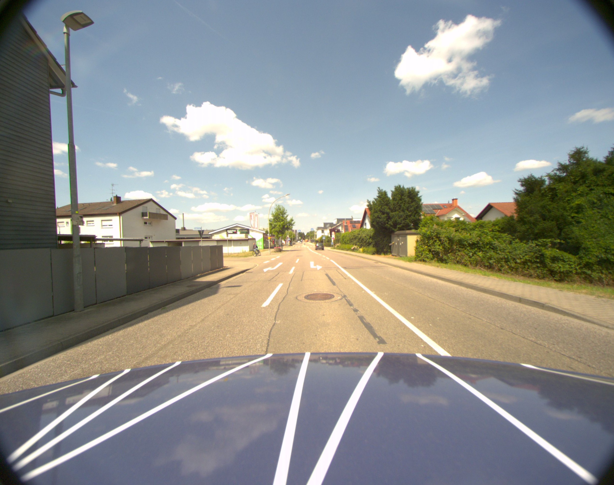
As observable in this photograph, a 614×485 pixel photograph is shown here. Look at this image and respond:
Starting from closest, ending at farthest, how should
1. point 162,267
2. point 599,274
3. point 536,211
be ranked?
point 162,267 → point 599,274 → point 536,211

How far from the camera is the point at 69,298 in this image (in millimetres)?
4820

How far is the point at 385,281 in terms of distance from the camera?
8898mm

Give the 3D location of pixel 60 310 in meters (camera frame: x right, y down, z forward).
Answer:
(-5.40, 1.42, 4.70)

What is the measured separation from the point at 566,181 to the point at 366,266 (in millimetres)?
13168

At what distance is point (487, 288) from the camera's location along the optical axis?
22.5ft

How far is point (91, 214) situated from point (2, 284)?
46801mm

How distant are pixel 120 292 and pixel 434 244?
15.0 metres

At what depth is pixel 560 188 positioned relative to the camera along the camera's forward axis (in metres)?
12.8

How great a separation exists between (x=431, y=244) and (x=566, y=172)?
30.8 ft

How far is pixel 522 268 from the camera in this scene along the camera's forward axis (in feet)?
40.3

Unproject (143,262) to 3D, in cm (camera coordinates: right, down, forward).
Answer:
(-540, 57, 706)

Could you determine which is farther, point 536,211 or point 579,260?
point 536,211

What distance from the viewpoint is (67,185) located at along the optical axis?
4717mm

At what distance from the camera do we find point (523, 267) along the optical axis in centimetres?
1223

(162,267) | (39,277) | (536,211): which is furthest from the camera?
(536,211)

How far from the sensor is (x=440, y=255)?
44.7 ft

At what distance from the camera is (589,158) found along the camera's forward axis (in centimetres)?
1542

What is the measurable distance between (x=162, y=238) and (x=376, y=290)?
48501 mm

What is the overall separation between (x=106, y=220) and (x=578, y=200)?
5584 cm

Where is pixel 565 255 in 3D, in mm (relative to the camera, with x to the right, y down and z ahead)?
(14205, 592, 11892)

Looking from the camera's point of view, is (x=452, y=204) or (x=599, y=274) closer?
(x=599, y=274)
